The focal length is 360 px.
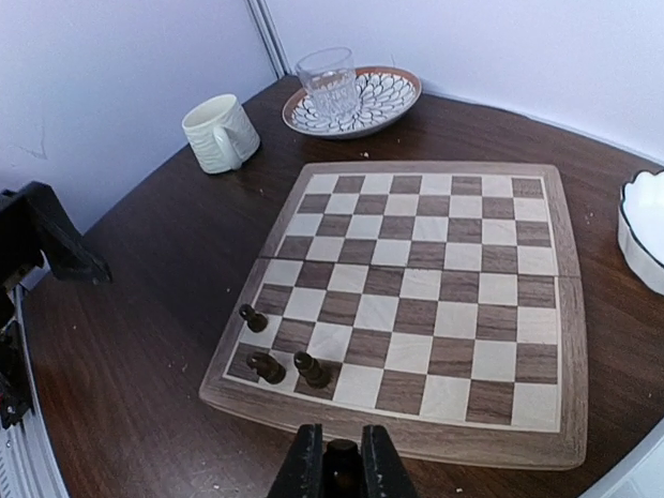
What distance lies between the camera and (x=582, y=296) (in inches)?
9.06

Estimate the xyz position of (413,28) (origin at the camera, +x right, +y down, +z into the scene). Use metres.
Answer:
(0.125, -0.338, 0.478)

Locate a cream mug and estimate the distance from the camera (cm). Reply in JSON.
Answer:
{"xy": [221, 132], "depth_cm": 44.6}

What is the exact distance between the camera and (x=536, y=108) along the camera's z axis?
432 mm

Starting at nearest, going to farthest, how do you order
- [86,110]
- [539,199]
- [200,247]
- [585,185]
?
[539,199]
[585,185]
[200,247]
[86,110]

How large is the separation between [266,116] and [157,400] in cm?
48.9

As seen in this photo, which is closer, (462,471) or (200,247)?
(462,471)

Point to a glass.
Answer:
[329, 80]

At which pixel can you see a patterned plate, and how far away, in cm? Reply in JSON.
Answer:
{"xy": [390, 96], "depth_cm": 51.6}

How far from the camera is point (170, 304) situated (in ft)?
1.224

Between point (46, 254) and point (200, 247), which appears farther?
point (200, 247)

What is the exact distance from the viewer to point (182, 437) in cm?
26.9

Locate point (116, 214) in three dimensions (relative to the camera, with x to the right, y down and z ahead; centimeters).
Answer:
(-36.9, -5.8, 54.5)

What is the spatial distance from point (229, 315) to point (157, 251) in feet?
0.572

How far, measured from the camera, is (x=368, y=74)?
553mm

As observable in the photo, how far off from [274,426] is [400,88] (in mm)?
484

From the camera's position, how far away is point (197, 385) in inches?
11.82

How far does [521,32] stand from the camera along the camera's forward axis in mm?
368

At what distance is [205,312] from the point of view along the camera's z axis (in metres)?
0.354

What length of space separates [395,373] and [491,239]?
0.456 feet
